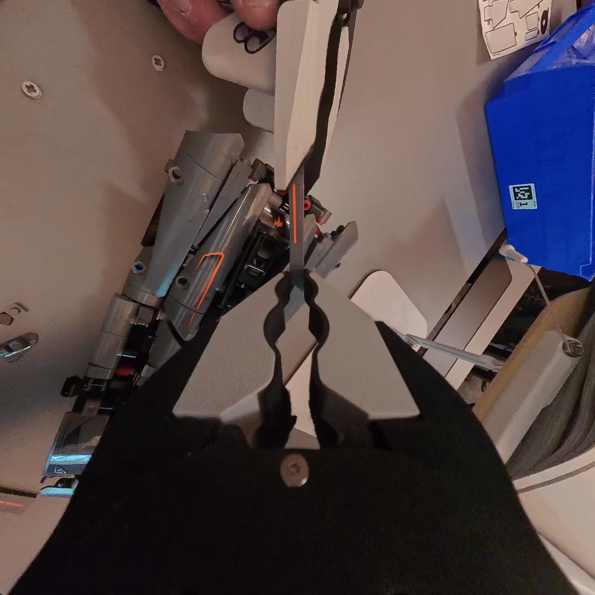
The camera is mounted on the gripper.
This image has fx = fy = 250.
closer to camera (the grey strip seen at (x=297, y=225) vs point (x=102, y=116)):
grey strip seen at (x=297, y=225)
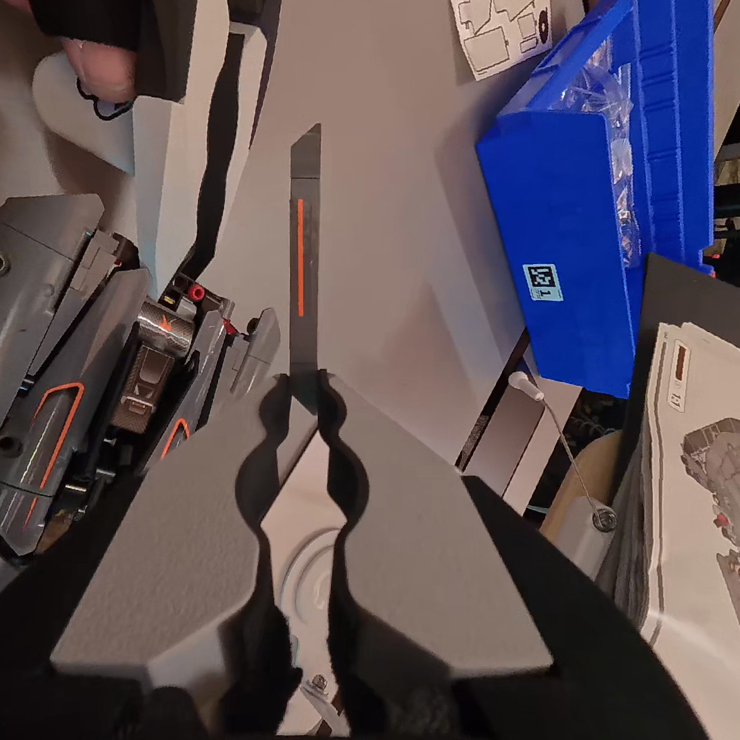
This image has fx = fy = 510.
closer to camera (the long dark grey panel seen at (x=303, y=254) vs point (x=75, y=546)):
point (x=75, y=546)
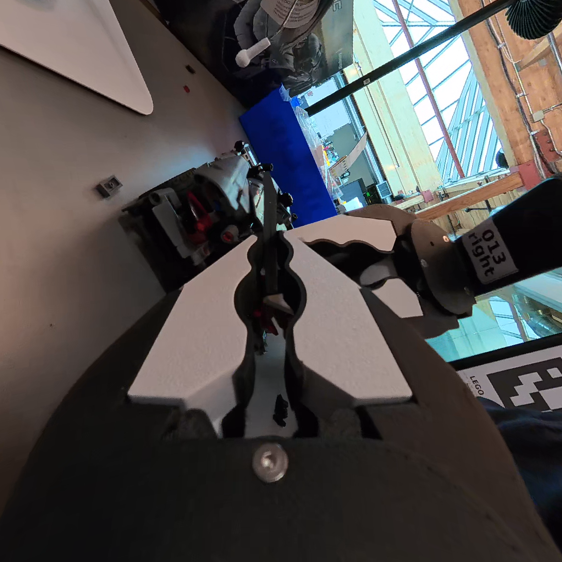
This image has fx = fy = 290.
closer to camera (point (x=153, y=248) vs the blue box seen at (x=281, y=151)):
point (x=153, y=248)
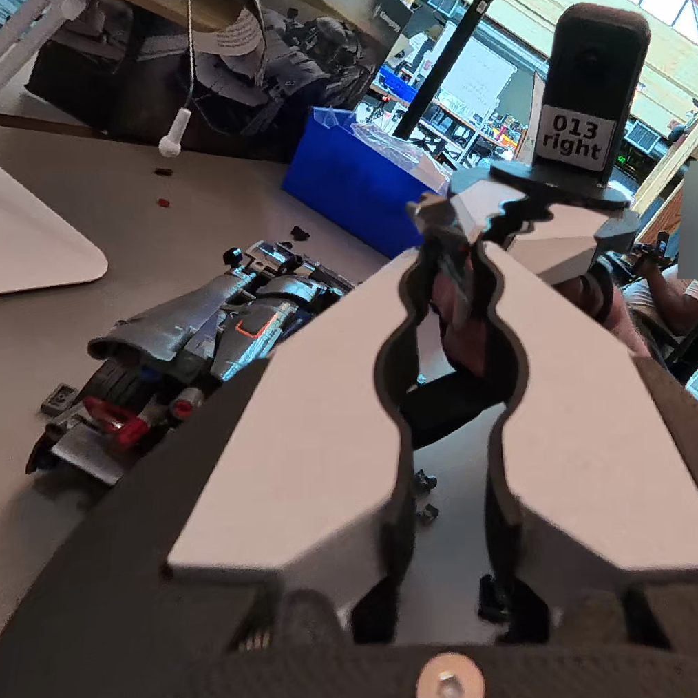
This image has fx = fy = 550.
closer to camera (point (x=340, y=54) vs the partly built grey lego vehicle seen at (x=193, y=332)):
partly built grey lego vehicle seen at (x=193, y=332)
